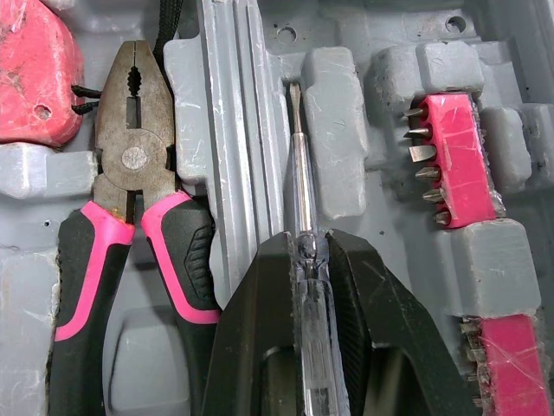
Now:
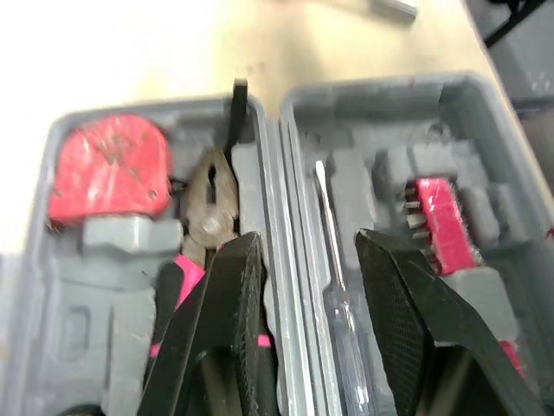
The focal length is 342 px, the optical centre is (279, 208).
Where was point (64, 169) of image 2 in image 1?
out of view
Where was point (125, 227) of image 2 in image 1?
[7, 163]
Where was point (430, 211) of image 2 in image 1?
[442, 142]
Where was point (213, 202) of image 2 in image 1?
[137, 125]
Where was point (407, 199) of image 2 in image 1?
[410, 125]
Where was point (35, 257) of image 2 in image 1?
out of view
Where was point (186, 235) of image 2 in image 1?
[100, 173]
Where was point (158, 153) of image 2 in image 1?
[52, 49]
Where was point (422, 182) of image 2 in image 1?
[434, 100]
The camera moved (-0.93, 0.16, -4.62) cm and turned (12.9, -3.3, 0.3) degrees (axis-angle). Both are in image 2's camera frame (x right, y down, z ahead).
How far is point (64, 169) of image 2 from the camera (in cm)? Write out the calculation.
In image 1: out of view, so can't triangulate
Depth: about 17.5 cm
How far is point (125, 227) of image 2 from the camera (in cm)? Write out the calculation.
In image 1: (7, 163)
Lens distortion: small
Without the rotation = (7, 163) rotated by (-12.9, 3.3, -0.3) degrees = (39, 242)
Parallax in x = 39 - 125 = -86 px
Pixels from centre = 39 - 279 = -240 px
Depth = (focal length * move right - pixels from centre * move ahead) / parallax = (342 * (-0.93) - (-240) * (-4.62)) / (-86) = (-318.06 - 1108.8) / (-86) = -1426.86 / (-86) = 16.6 cm
